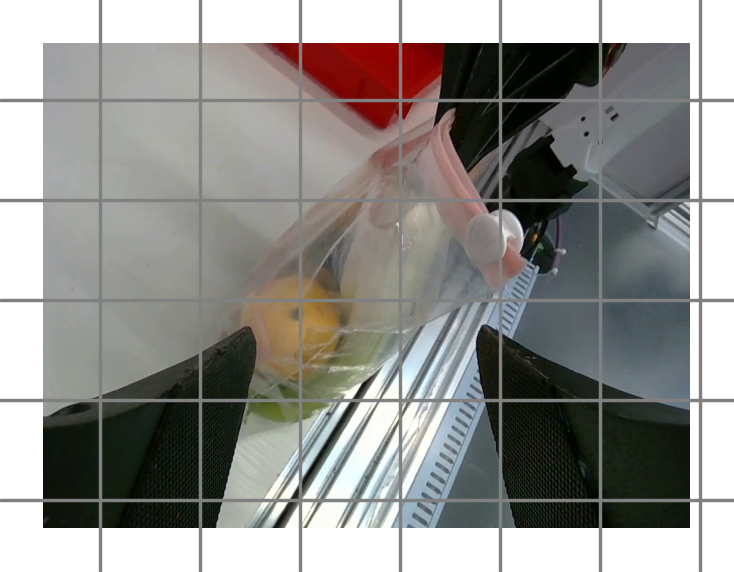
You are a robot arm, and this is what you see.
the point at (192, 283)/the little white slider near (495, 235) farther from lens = point at (192, 283)
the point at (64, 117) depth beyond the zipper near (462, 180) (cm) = 31.9
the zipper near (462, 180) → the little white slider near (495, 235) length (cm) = 2.4
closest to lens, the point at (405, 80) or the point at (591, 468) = point at (591, 468)
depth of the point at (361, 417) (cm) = 41.2
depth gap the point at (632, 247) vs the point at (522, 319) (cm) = 15.4
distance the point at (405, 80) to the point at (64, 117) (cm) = 50.4
